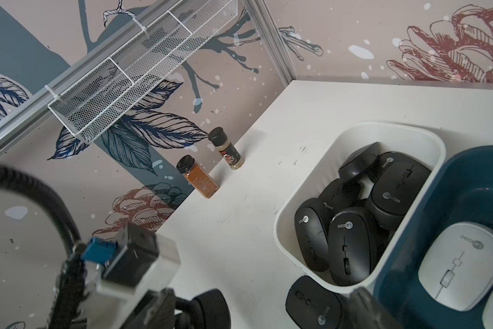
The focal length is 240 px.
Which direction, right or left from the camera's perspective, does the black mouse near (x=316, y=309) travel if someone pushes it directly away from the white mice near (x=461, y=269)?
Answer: left
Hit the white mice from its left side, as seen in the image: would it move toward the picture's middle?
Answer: no
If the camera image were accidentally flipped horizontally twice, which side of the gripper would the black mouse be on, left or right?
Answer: right
